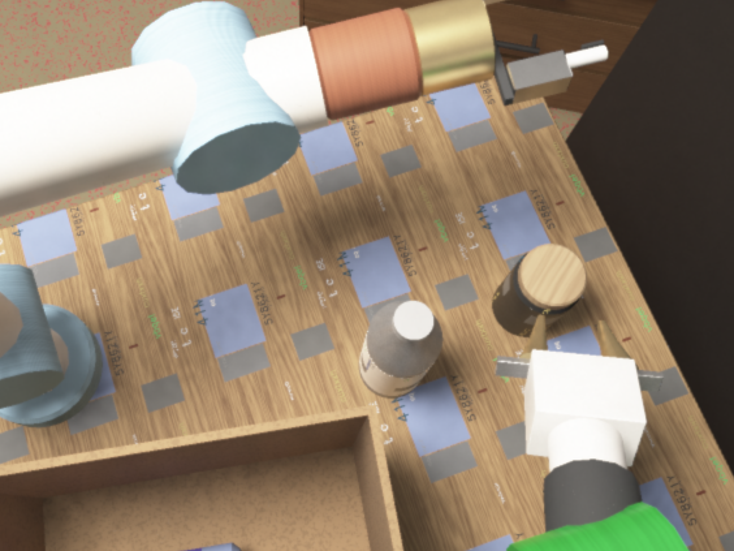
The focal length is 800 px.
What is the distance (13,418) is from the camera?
705mm

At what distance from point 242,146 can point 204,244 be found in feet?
1.047

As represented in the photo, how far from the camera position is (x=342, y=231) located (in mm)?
817

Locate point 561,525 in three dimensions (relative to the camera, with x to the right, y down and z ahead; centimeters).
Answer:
(11.3, 14.6, 48.1)

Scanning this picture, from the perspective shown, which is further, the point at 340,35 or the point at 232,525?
the point at 232,525

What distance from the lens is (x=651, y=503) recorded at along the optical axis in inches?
29.85

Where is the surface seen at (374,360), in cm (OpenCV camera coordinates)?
(0.5, 6.9, 66.0)

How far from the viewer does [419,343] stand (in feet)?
2.047

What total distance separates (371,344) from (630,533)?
256 mm

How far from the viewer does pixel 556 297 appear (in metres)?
0.694

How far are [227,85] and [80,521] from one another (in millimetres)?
445

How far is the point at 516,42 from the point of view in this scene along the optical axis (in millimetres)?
1416

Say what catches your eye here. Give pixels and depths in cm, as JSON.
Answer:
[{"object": "bottle", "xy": [400, 348], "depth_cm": 62.8}, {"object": "jar", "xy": [539, 288], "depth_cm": 69.5}]

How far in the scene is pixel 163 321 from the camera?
0.776m

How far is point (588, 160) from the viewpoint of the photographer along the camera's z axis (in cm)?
116.1

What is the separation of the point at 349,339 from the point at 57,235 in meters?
0.316
